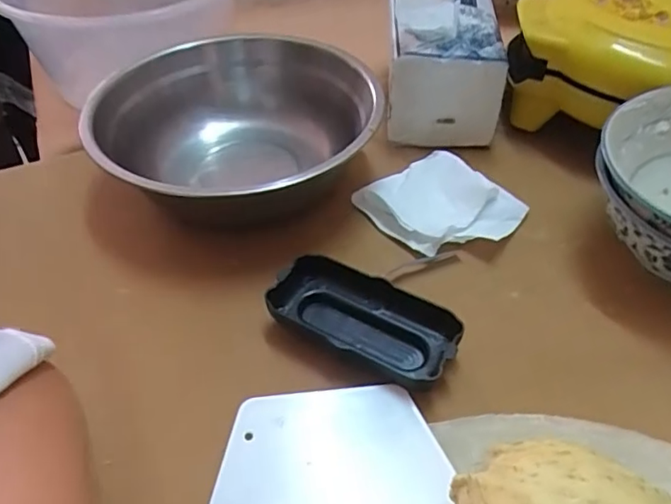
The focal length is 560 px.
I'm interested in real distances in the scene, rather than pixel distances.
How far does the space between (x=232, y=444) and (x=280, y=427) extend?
0.085ft

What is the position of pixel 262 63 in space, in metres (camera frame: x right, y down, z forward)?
(-0.063, -0.165, 0.494)

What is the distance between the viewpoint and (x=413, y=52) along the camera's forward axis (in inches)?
16.71

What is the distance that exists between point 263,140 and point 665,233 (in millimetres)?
311

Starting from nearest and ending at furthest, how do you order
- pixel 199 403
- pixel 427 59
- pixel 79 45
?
pixel 199 403 → pixel 427 59 → pixel 79 45

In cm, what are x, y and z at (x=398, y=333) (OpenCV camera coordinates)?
(3.8, 4.9, 34.4)

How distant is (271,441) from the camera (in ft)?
0.95

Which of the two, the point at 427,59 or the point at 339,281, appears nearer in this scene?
the point at 339,281

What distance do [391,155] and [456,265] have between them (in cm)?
13.7

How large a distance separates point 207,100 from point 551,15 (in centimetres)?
29.4

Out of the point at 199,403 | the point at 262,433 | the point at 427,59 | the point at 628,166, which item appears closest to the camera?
the point at 262,433

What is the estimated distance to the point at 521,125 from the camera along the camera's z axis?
1.582 ft

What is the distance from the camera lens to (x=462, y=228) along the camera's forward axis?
0.40 m

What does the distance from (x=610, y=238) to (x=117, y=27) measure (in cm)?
43.7

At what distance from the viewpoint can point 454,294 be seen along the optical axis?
36.8 cm

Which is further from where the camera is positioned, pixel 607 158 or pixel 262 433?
pixel 607 158

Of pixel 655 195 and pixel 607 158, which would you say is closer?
pixel 607 158

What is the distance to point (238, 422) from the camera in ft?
0.94

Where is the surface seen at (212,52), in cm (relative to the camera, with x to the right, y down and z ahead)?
(-10.6, -17.3, 48.9)

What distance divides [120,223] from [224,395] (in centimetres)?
16.0

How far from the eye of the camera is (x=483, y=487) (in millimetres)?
228

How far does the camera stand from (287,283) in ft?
1.12

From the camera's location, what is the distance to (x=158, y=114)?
0.45 meters
